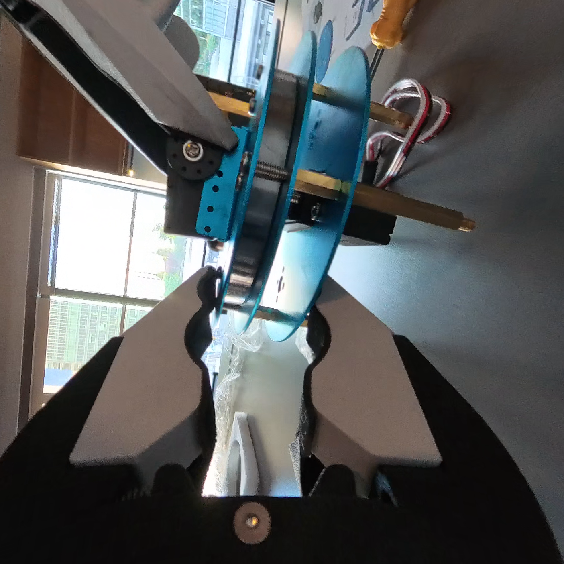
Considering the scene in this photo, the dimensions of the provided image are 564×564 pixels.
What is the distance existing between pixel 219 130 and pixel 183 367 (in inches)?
2.99

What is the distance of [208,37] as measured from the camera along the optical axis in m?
3.40

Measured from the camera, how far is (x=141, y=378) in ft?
0.25

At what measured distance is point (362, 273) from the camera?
0.589 ft

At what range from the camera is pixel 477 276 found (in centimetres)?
10.9

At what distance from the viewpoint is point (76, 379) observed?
75mm

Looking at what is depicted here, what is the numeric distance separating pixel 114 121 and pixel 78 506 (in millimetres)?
154

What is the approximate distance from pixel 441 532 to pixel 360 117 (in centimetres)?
9.6

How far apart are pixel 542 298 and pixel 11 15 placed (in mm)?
214

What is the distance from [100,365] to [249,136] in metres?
0.09

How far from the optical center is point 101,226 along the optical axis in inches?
130.28

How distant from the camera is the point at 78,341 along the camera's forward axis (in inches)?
132.31

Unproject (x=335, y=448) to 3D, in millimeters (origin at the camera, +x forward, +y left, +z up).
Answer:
(67, -11, -36)

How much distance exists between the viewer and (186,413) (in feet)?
0.23

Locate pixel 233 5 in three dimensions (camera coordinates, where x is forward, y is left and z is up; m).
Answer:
(3.440, 0.531, 2.821)

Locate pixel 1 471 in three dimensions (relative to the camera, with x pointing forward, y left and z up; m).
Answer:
(0.056, 0.053, -0.036)

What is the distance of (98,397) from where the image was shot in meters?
0.07
